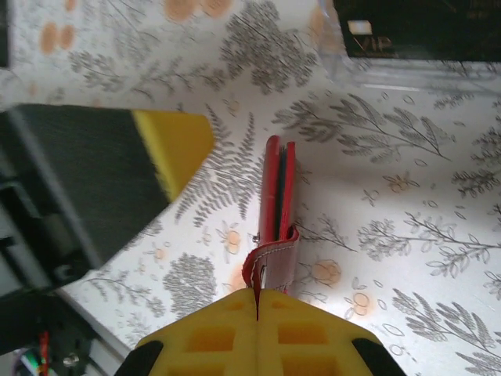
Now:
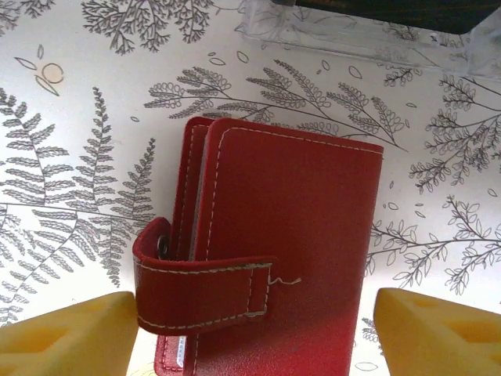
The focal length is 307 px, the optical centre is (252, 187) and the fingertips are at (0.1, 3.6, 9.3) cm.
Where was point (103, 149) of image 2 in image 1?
[249, 144]
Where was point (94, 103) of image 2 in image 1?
[248, 119]
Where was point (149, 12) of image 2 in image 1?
[281, 72]
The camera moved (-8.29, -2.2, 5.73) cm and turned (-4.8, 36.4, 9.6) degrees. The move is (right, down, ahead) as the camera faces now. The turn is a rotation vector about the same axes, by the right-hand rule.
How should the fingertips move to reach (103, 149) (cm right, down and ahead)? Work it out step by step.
Match in image 1: (249, 144)
Lens distortion: small
With the camera's turn undone = (249, 144) rotated by (4.8, -36.4, -9.6) degrees = (6, 123)
Shift in x = 6 - 103 = -97 px
Pixels from centre = 6 - 252 = -246 px
Depth = (focal length · move right - pixels from centre · move ahead) / shift = (307 · (-8.29) - (-246) · 5.73) / (-97) = (-2545.03 - (-1409.58)) / (-97) = -1135.45 / (-97) = 11.7 cm
Right of the camera = (x - centre x) · depth / focal length = (103 - 252) · 11.7 / 307 = -5.7 cm
Down from the camera = (y - centre y) · depth / focal length = (149 - 187) · 11.7 / 307 = -1.4 cm
Offset = (right, down, depth) - fingertips = (-5.7, -1.4, 11.7) - (0.1, 3.6, 9.3) = (-5.8, -5.0, 2.4) cm
Between the fingers? no
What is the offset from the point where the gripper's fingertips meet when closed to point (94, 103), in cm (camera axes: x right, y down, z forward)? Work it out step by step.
Match in image 1: (248, 119)
Lens distortion: small
With the camera's turn undone = (248, 119) rotated by (4.8, -36.4, -9.6) degrees = (-3, 90)
Shift in x = -3 - 94 = -97 px
Pixels from centre = -3 - 252 = -255 px
Depth = (focal length · move right - pixels from centre · move ahead) / shift = (307 · (-8.29) - (-255) · 5.73) / (-97) = (-2545.03 - (-1461.15)) / (-97) = -1083.88 / (-97) = 11.2 cm
Right of the camera = (x - centre x) · depth / focal length = (94 - 252) · 11.2 / 307 = -5.8 cm
Down from the camera = (y - centre y) · depth / focal length = (103 - 187) · 11.2 / 307 = -3.1 cm
Offset = (right, down, depth) - fingertips = (-5.8, -3.1, 11.2) - (0.1, 3.6, 9.3) = (-5.9, -6.7, 1.9) cm
Between the fingers? no
